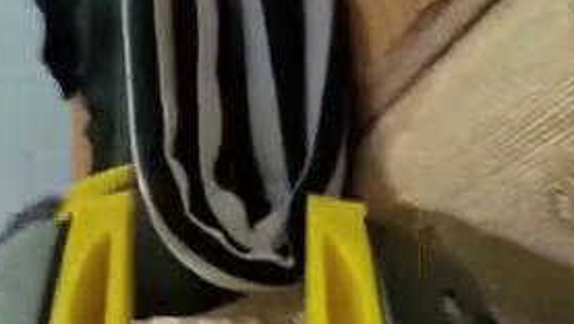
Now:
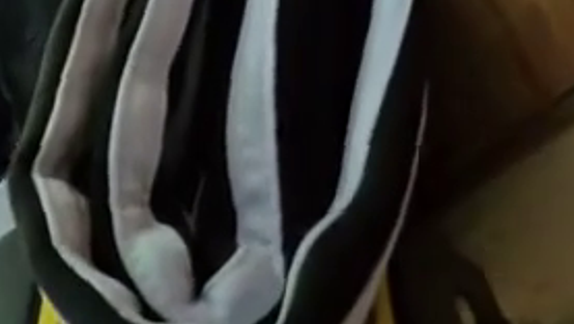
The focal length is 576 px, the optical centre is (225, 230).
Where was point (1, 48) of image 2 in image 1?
out of view
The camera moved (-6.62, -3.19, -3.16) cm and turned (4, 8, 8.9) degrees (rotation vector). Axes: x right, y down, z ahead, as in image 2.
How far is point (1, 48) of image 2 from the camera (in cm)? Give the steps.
In image 1: out of view, so can't triangulate
Depth by eye ≈ 92.5 cm
